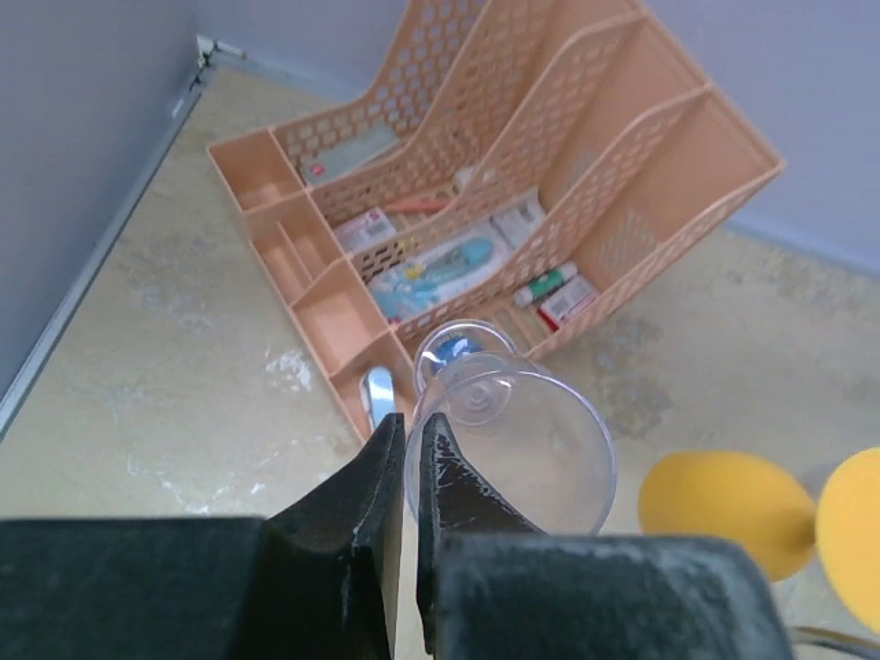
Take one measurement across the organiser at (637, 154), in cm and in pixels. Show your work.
Real size ≈ 39.8 cm
Edges: (311, 350), (682, 50)
Apparent size = √((682 − 311)² + (350 − 50)²) = 477 px
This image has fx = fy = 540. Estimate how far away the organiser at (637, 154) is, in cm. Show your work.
Distance = focal length × real size ÷ apparent size = 540 × 39.8 ÷ 477 = 45.1 cm
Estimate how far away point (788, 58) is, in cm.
53.2
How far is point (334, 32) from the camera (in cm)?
62.4
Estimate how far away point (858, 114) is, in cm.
56.7
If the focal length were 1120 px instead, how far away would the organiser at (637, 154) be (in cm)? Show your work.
Distance = focal length × real size ÷ apparent size = 1120 × 39.8 ÷ 477 = 93.5 cm
